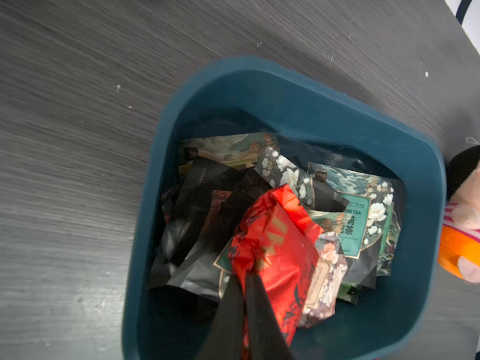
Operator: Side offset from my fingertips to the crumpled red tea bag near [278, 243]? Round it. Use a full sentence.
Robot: To be in line with the crumpled red tea bag near [278, 243], the fingertips should slide 2 centimetres right.
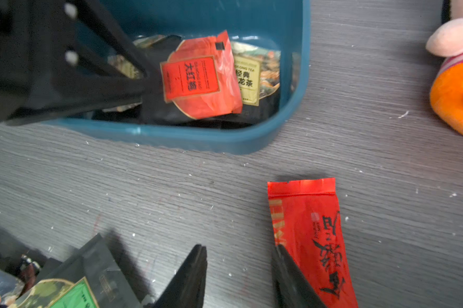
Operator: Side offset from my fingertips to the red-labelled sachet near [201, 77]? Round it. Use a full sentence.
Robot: To be in line with the red-labelled sachet near [201, 77], the fingertips should slide 4 centimetres left.
